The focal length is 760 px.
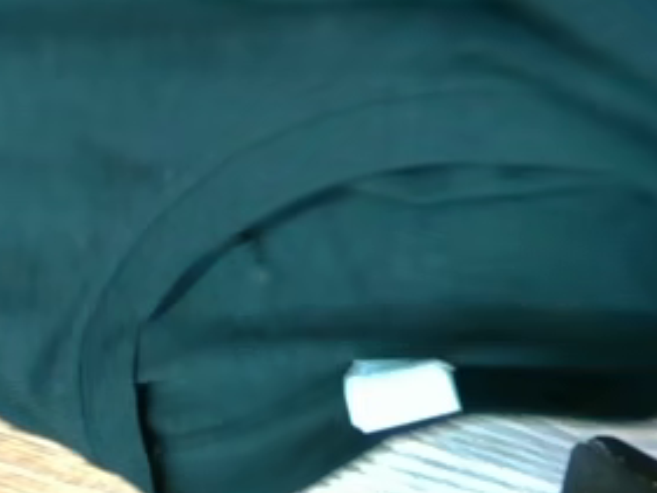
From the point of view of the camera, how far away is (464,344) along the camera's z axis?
0.733ft

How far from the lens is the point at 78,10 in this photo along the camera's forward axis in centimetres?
25.4

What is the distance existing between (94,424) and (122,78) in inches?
4.66

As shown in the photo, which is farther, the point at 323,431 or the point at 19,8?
the point at 19,8

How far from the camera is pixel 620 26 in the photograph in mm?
204

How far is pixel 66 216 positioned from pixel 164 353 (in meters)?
0.059

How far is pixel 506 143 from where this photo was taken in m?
0.211

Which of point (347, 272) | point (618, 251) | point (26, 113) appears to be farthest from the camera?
point (26, 113)

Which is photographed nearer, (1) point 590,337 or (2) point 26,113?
(1) point 590,337

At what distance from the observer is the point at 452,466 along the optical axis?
0.226 metres

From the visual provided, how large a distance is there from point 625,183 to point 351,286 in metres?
0.079

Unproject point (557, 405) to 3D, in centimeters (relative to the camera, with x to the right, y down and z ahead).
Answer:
(6.0, 4.2, 21.7)

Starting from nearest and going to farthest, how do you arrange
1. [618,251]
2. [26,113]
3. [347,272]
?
[618,251] → [347,272] → [26,113]

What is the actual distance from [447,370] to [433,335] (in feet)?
0.034

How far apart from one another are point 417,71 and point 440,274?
0.190 feet

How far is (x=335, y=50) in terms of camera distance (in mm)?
223

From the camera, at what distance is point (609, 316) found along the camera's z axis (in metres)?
0.213

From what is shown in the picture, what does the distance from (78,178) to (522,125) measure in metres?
0.143

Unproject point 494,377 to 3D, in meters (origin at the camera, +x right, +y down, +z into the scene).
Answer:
(0.045, 0.036, 0.221)

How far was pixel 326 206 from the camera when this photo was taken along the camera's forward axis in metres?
0.233

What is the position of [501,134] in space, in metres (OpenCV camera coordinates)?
(0.046, -0.031, 0.212)

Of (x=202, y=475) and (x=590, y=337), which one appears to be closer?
(x=590, y=337)

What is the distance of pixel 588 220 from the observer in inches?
8.34
